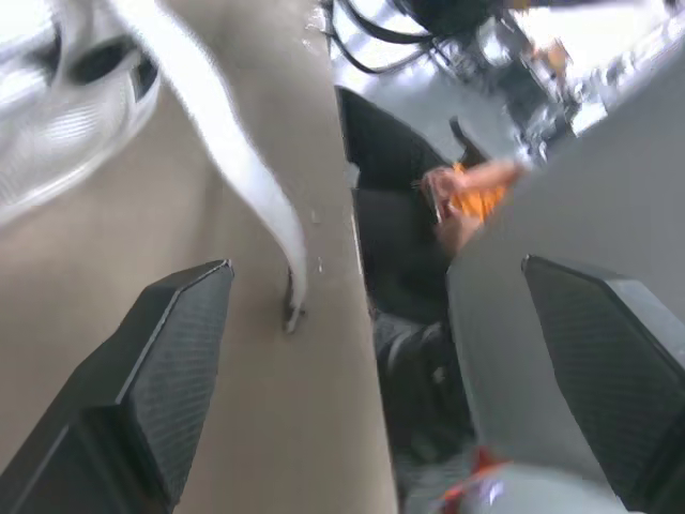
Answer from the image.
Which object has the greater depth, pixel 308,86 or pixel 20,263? Probably pixel 308,86.
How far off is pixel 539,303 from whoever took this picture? Around 0.100 metres.
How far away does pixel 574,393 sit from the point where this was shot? 0.084 metres from the camera.
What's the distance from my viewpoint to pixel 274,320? Close to 0.166 metres.
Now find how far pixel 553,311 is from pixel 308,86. Roughly 0.245 metres.
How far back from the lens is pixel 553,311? That's 0.093 metres.
